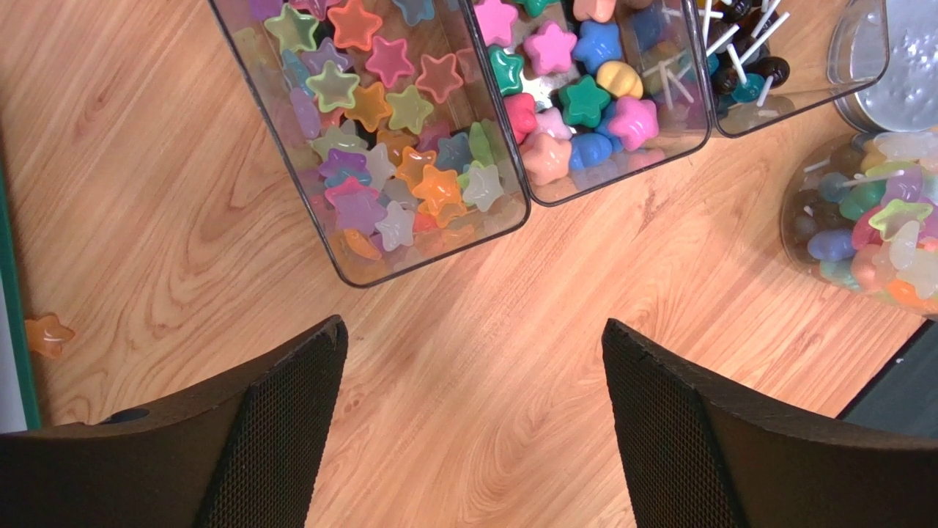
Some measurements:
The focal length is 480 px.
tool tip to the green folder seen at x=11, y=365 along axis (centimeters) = 2.1
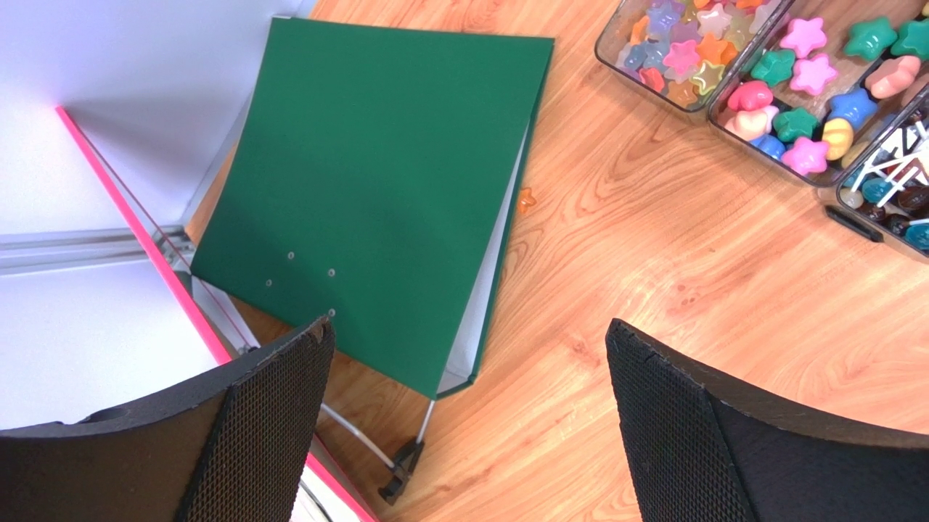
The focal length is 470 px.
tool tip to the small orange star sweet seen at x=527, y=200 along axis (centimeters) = 21.1
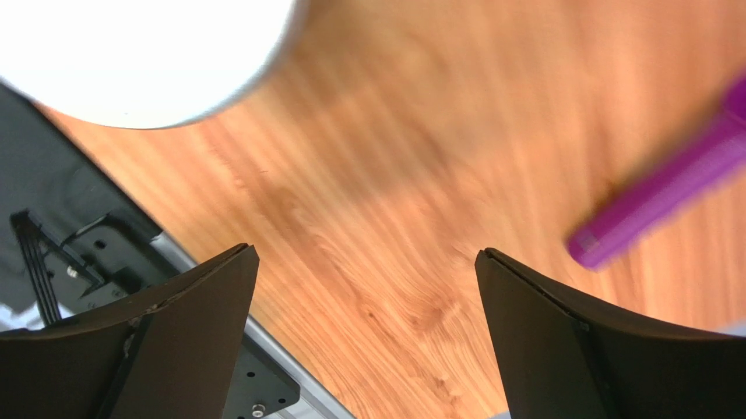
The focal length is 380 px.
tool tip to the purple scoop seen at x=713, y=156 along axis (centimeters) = 7.0
